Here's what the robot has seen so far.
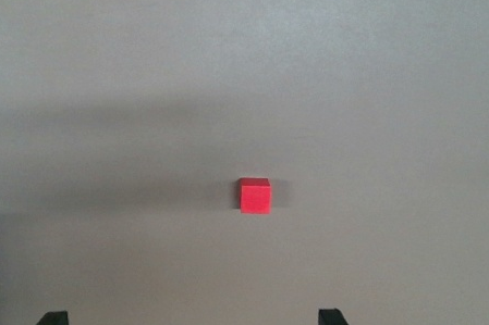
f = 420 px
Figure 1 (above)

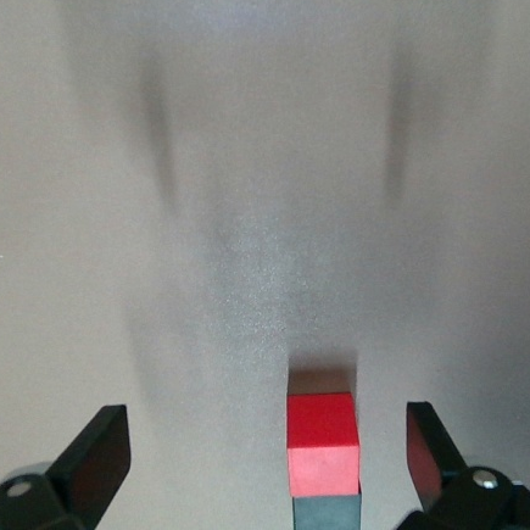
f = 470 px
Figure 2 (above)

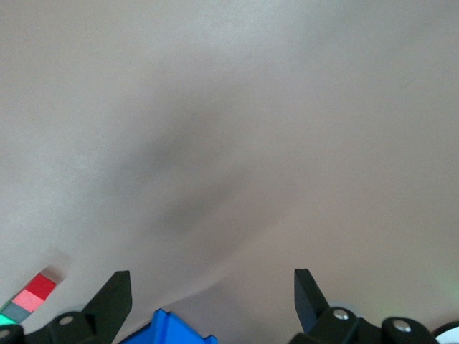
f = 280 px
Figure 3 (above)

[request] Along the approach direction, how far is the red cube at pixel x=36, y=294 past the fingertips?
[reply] 253 mm.
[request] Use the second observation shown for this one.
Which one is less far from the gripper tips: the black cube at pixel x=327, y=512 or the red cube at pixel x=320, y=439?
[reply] The red cube.
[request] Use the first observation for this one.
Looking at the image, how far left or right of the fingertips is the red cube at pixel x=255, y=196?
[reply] Right 54 mm.
